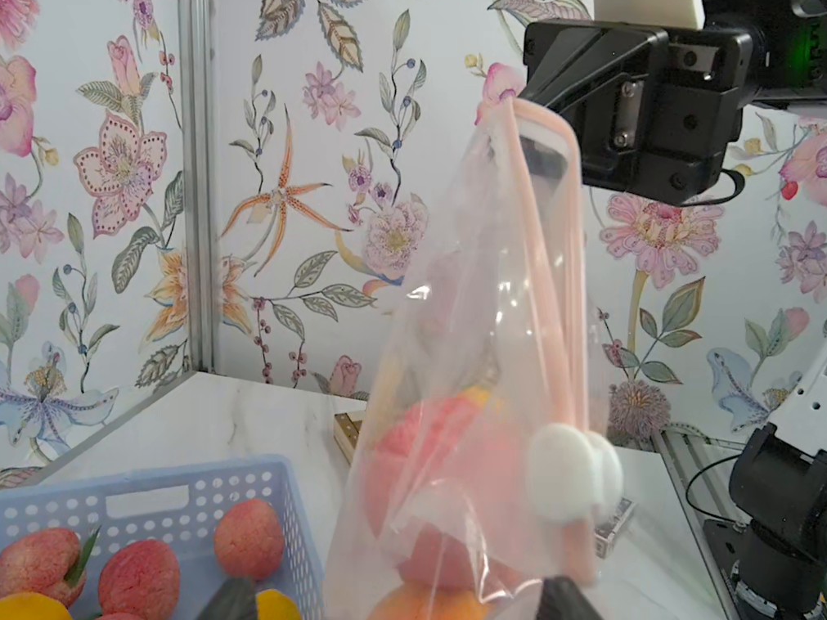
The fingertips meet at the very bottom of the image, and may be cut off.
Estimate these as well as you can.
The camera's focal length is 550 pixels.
Q: Tell the distance of the fingers tips to the peach at pixel (140, 580). In centimetres, please. Just the number.
A: 39.6
